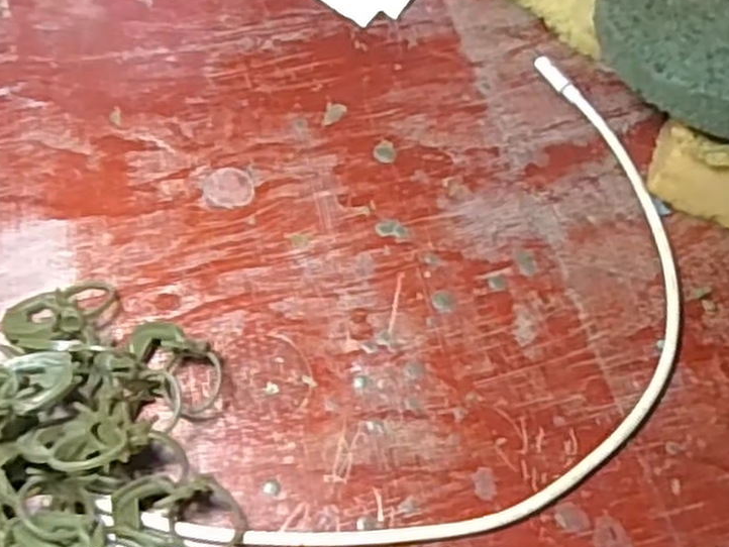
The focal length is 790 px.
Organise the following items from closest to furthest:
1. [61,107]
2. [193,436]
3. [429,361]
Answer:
[193,436] → [429,361] → [61,107]

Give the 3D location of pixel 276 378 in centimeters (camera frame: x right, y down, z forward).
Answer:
(-3.1, 3.7, 27.2)

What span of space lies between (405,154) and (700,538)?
17.5 centimetres

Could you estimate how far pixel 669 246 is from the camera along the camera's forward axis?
320 mm

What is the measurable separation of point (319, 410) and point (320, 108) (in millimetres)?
138

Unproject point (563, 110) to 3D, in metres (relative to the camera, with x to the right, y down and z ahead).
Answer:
(0.086, -0.072, 0.360)

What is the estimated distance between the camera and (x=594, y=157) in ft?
1.138

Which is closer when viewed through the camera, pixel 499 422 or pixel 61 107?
pixel 499 422

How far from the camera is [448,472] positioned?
265 millimetres

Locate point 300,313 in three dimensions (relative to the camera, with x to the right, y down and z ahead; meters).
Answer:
(-0.024, 0.015, 0.287)

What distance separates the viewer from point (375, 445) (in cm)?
26.5

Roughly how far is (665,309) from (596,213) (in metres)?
0.048

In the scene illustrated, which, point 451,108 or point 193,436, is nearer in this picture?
point 193,436

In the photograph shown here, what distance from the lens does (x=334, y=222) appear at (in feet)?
1.020

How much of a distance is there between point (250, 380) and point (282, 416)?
0.054 ft

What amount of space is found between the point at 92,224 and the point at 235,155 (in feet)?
0.214

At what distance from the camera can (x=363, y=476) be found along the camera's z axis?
0.259 metres

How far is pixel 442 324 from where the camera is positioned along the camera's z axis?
0.294m

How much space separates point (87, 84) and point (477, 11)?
0.187 meters

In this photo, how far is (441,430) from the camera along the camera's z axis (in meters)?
0.272

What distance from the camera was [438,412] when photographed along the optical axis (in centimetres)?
27.5

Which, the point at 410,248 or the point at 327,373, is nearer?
the point at 327,373

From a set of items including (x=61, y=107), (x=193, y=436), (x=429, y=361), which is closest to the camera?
(x=193, y=436)
